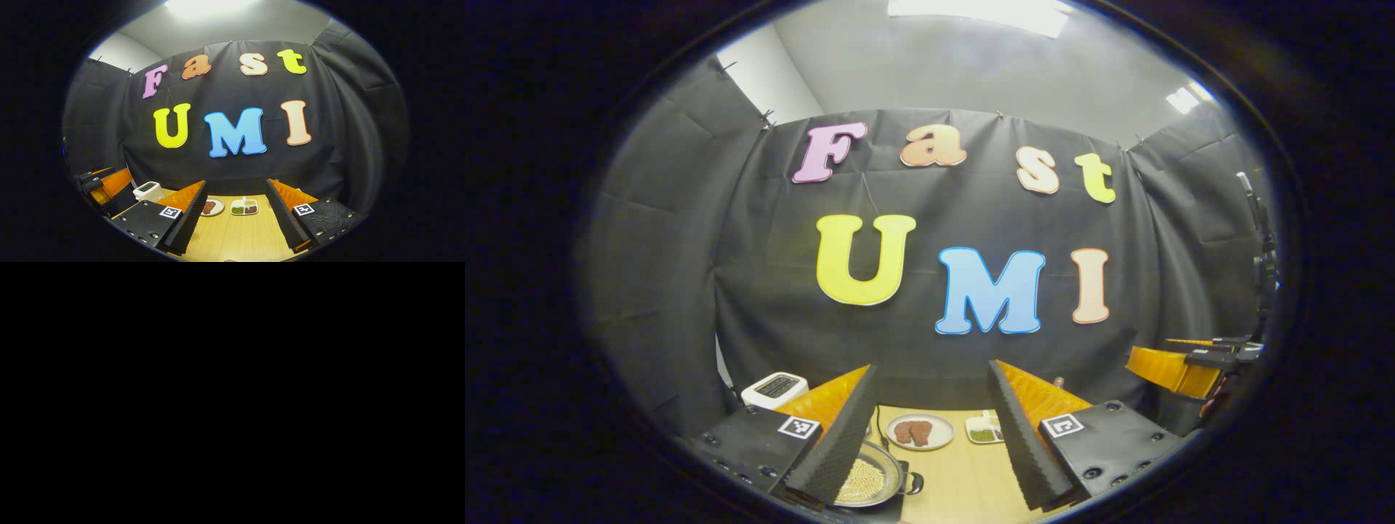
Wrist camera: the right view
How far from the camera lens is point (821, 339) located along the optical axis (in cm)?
71.0

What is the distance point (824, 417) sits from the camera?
0.074 metres

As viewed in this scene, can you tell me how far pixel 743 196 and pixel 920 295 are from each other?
91.3 centimetres

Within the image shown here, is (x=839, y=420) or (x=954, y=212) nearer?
(x=839, y=420)

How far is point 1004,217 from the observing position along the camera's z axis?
2.532ft

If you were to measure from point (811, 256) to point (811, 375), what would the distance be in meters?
0.514

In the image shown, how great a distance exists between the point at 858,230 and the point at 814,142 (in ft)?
1.832

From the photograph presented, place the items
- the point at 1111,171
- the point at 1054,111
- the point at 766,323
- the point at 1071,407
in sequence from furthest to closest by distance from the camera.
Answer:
the point at 1054,111 > the point at 1111,171 > the point at 766,323 > the point at 1071,407

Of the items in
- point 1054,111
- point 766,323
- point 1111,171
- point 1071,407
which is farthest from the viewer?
point 1054,111

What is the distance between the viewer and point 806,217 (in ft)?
2.505

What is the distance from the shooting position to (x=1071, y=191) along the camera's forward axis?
30.98 inches

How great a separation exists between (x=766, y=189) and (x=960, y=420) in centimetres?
127.5

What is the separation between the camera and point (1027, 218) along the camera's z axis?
769 millimetres

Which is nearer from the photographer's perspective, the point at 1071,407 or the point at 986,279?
the point at 1071,407

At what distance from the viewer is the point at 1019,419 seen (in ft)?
0.236

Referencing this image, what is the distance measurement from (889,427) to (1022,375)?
68.8 centimetres

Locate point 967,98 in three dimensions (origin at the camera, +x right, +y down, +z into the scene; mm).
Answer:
(353, -1820, 1660)

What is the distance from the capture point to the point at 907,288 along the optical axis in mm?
740

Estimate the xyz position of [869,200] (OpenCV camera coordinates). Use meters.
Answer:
(-0.221, -0.259, 0.788)

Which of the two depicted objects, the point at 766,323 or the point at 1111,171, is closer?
the point at 766,323

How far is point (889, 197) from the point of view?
0.791m

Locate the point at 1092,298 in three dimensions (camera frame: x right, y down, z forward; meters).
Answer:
(0.608, 0.147, 0.700)

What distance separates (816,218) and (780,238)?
0.172 metres
